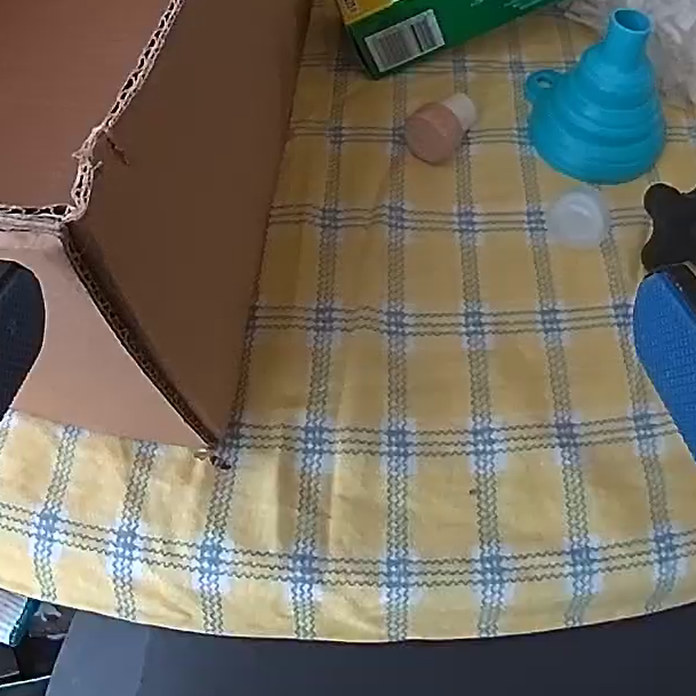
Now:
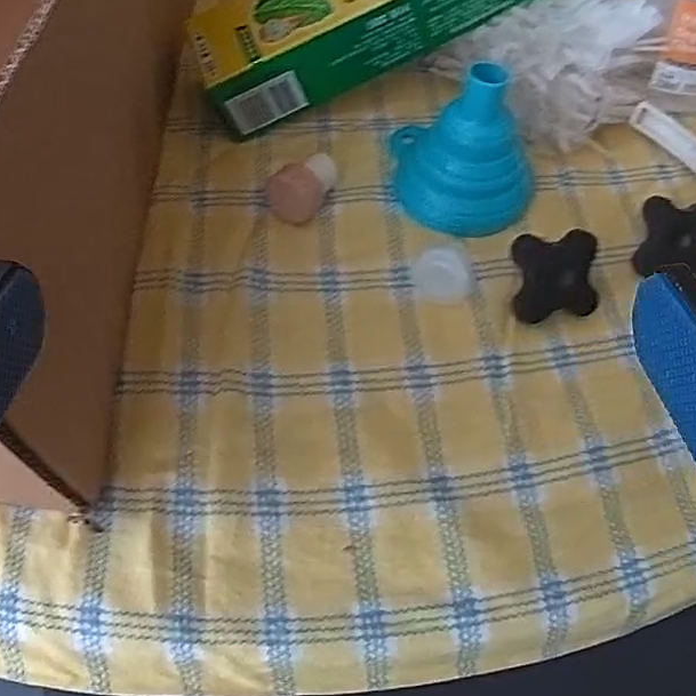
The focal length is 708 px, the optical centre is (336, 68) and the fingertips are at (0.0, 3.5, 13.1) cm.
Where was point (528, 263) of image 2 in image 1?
[660, 212]
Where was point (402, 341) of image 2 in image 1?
[536, 284]
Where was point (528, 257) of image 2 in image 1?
[660, 207]
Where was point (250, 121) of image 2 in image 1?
[389, 59]
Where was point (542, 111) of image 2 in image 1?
[677, 61]
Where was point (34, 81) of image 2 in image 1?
[194, 13]
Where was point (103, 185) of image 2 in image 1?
[251, 117]
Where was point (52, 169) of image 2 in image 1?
[211, 98]
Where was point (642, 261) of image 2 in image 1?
out of view
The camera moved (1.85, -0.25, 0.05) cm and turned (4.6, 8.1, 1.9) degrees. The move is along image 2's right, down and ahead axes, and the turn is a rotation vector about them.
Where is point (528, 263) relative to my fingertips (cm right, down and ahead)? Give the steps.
Match in image 1: (660, 212)
Lens distortion: too large to triangulate
Depth by eye ≈ 26.3 cm
Right of the camera ≈ 7.5 cm
Down from the camera ≈ 7.6 cm
From the fingertips = (right, down, depth) - fingertips = (7.5, 7.6, 26.3) - (0.0, 3.5, 13.1) = (7.5, 4.1, 13.2) cm
Would the fingertips close on that exact spot? no
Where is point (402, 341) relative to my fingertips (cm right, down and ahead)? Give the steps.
Match in image 1: (536, 284)
Lens distortion: too large to triangulate
Depth by eye ≈ 26.1 cm
Right of the camera ≈ 2.6 cm
Down from the camera ≈ 10.6 cm
From the fingertips = (right, down, depth) - fingertips = (2.6, 10.6, 26.1) - (0.0, 3.5, 13.1) = (2.6, 7.1, 13.0) cm
Would the fingertips close on that exact spot? no
